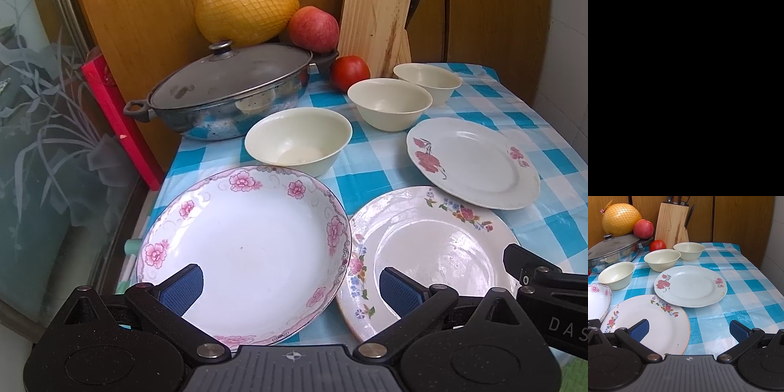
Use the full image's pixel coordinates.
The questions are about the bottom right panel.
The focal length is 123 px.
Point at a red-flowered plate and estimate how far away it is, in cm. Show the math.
Pixel: (691, 285)
Opposite edges: (654, 286), (727, 286)
Size in pixels = 727 − 654 = 73 px
Real size ≈ 17.6 cm
Depth = focal length × real size / size in pixels = 123 × 17.6 / 73 = 29.7 cm
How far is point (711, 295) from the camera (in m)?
0.271
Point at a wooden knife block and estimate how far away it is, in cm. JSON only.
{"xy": [673, 225], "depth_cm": 43.6}
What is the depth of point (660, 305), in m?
0.248
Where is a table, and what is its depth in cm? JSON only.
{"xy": [771, 293], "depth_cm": 29.7}
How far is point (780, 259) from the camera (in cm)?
53.2
